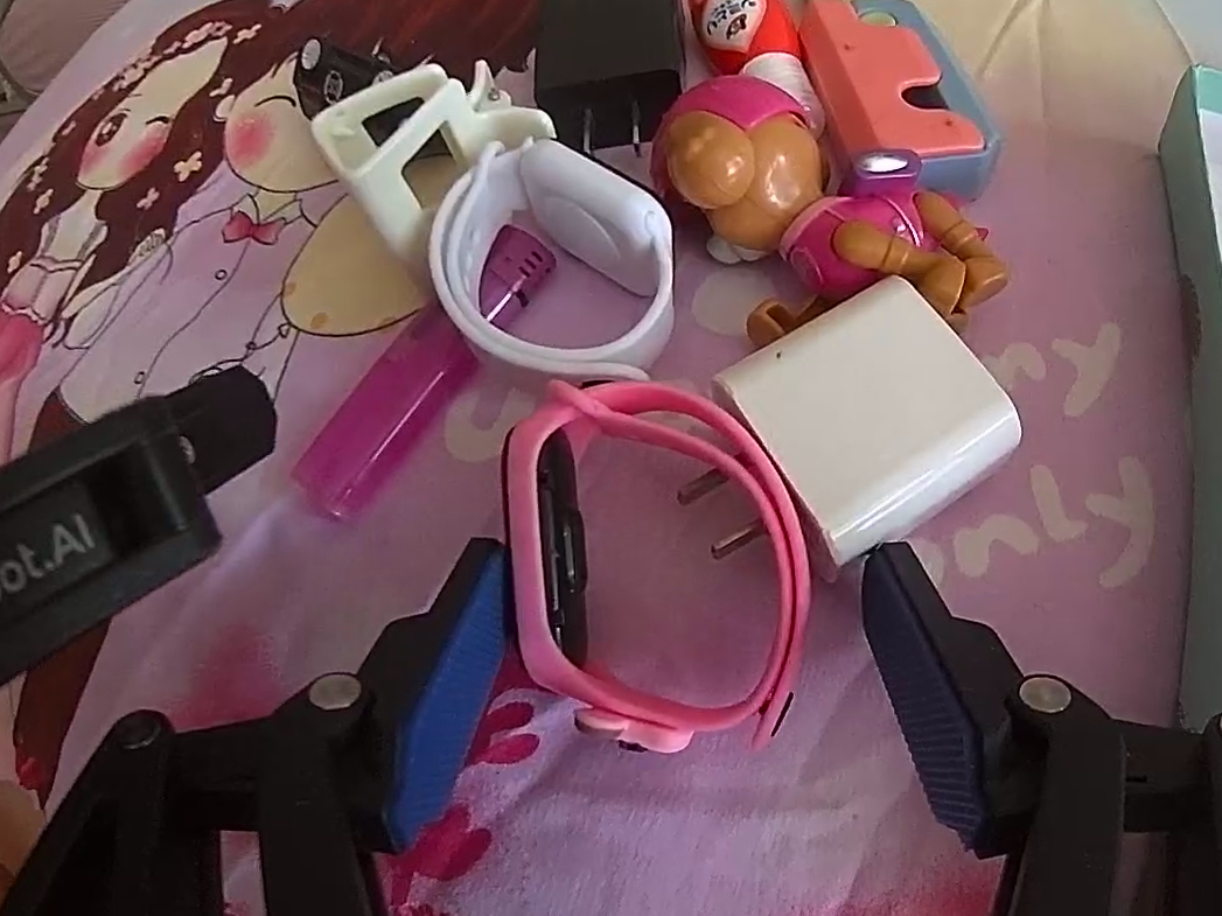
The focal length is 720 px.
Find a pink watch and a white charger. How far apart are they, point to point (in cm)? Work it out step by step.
Pink watch: at (536, 465), depth ≈ 11.8 cm
White charger: at (873, 406), depth ≈ 12.0 cm
Difference across the image ≈ 5.8 cm
Depth difference = 12.0 - 11.8 = 0.2 cm
Distance = √(difference across the image² + depth difference²) = √(5.8² + 0.2²) = 5.8 cm
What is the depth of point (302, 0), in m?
0.258
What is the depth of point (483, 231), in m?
0.154
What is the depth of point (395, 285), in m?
0.179
